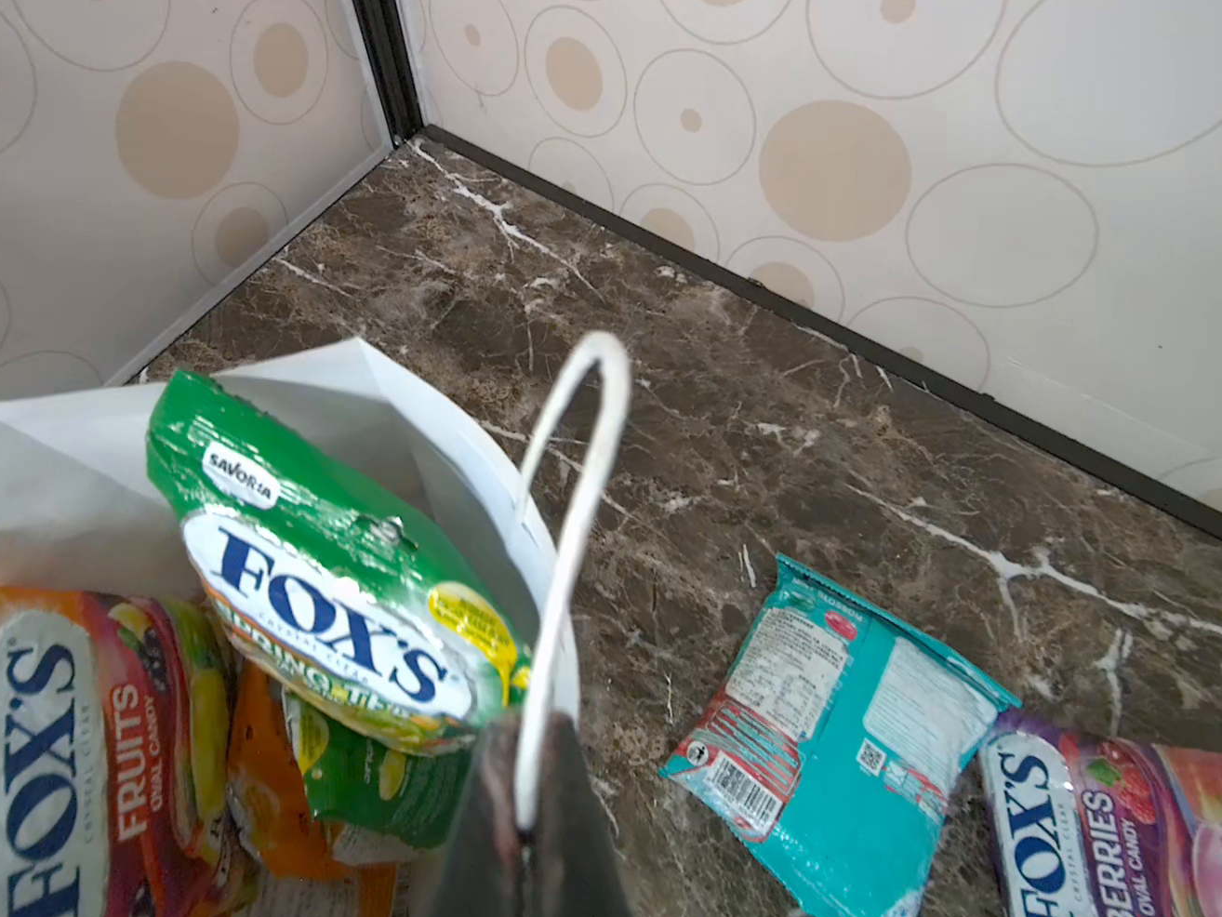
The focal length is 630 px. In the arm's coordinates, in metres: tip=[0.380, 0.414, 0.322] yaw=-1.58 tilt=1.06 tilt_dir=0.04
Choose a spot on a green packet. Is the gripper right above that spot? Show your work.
Green packet: pixel (347, 596)
Spot straight below the gripper: (566, 820)
Error right in the image ~ -0.053 m
Error up in the image ~ 0.044 m
Image right, in the arm's axes = (cos(yaw), sin(yaw)) = (cos(-1.58), sin(-1.58)) = (-0.009, -1.000)
Image up, in the arm's axes = (-sin(yaw), cos(yaw)) = (1.000, -0.009)
Move = error right * image right + error up * image up = -0.053 * (-0.009, -1.000) + 0.044 * (1.000, -0.009) = (0.044, 0.053) m
Target = tip + move = (0.380, 0.414) + (0.044, 0.053) = (0.424, 0.467) m
Length of the move = sqrt(0.044**2 + 0.053**2) = 0.069 m
Lined up (within 0.02 m)? 0.069 >= 0.02, so no
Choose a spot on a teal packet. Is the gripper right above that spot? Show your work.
Teal packet: pixel (830, 743)
Spot straight below the gripper: (566, 820)
Error right in the image ~ 0.141 m
Error up in the image ~ 0.030 m
Image right, in the arm's axes = (cos(yaw), sin(yaw)) = (cos(-1.58), sin(-1.58)) = (-0.009, -1.000)
Image up, in the arm's axes = (-sin(yaw), cos(yaw)) = (1.000, -0.009)
Move = error right * image right + error up * image up = 0.141 * (-0.009, -1.000) + 0.030 * (1.000, -0.009) = (0.029, -0.141) m
Target = tip + move = (0.380, 0.414) + (0.029, -0.141) = (0.409, 0.273) m
Length of the move = sqrt(0.029**2 + (-0.141)**2) = 0.144 m
Lined up (within 0.02 m)? 0.144 >= 0.02, so no
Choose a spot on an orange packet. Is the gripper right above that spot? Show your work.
Orange packet: pixel (56, 844)
Spot straight below the gripper: (566, 820)
Error right in the image ~ -0.146 m
Error up in the image ~ -0.010 m
Image right, in the arm's axes = (cos(yaw), sin(yaw)) = (cos(-1.58), sin(-1.58)) = (-0.009, -1.000)
Image up, in the arm's axes = (-sin(yaw), cos(yaw)) = (1.000, -0.009)
Move = error right * image right + error up * image up = -0.146 * (-0.009, -1.000) + (-0.010) * (1.000, -0.009) = (-0.009, 0.146) m
Target = tip + move = (0.380, 0.414) + (-0.009, 0.146) = (0.371, 0.560) m
Length of the move = sqrt((-0.009)**2 + 0.146**2) = 0.146 m
Lined up (within 0.02 m)? 0.146 >= 0.02, so no
